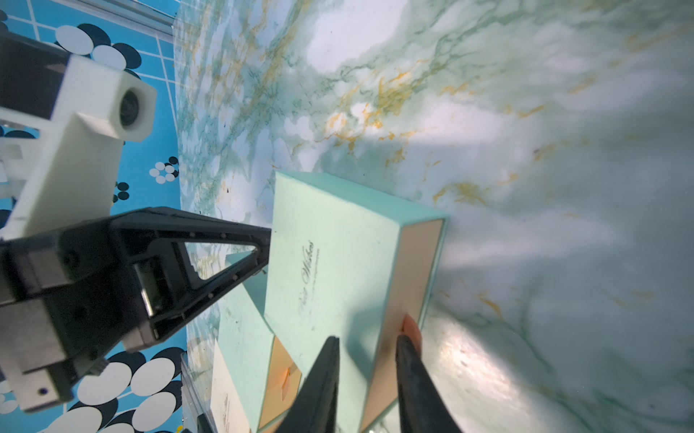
aim check on the lid at (337, 254), tolerance 5 cm
Answer yes or no.
Answer:
yes
Determine if the end effector, advanced 0.9 cm along its pointing direction, would still be short of the lid at (337, 254). Answer yes or no.
Answer:
yes
